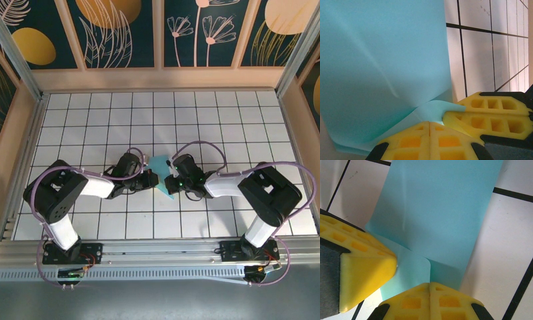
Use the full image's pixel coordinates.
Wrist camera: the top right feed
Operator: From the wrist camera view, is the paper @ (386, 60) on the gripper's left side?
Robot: Yep
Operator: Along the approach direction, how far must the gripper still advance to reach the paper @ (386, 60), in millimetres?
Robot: Approximately 10 mm
